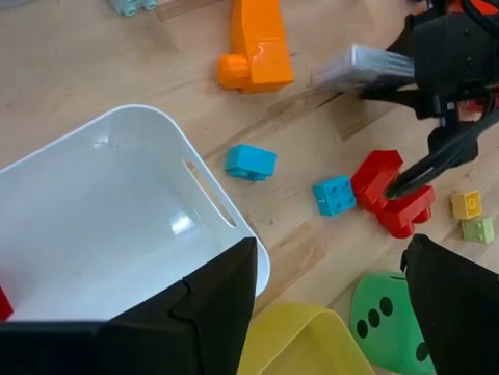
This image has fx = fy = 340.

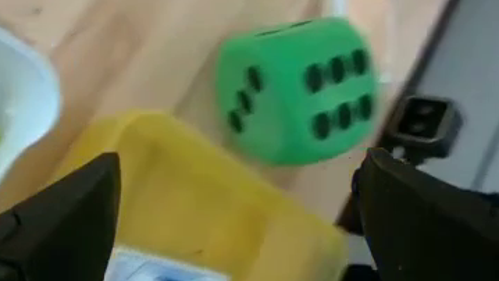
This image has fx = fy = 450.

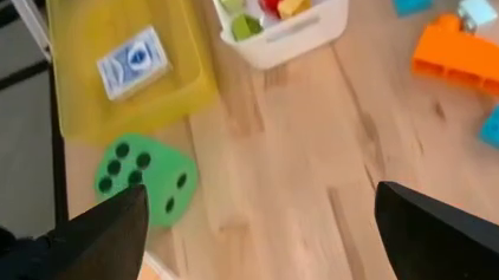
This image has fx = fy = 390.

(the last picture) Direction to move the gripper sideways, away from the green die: right.
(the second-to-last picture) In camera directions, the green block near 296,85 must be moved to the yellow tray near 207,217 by 4.8 cm to the left, 9.2 cm down and 6.5 cm forward.
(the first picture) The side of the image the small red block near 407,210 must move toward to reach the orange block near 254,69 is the left.
